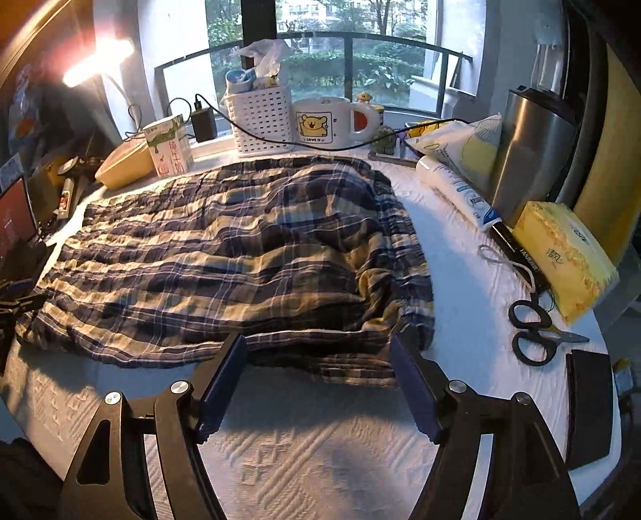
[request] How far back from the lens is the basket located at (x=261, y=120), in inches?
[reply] 12.5
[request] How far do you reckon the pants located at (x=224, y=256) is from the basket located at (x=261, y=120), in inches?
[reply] 10.3
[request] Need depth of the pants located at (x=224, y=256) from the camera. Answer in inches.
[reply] 7.2
